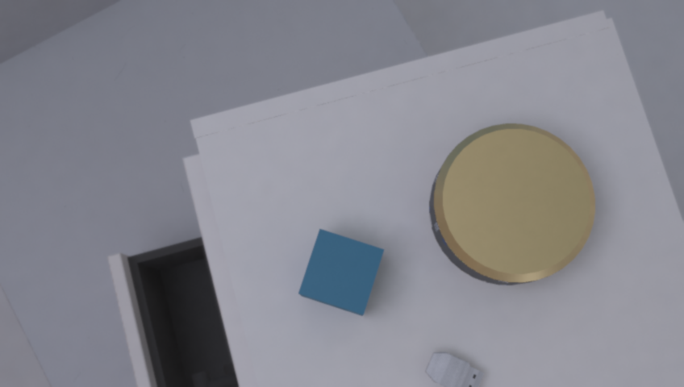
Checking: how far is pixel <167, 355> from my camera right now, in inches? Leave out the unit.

30.8

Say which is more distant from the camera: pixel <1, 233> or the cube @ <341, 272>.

pixel <1, 233>

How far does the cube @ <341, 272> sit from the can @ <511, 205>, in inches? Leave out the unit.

3.8

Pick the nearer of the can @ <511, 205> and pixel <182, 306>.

can @ <511, 205>

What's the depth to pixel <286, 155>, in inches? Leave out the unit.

18.2

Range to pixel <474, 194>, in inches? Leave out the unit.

16.7

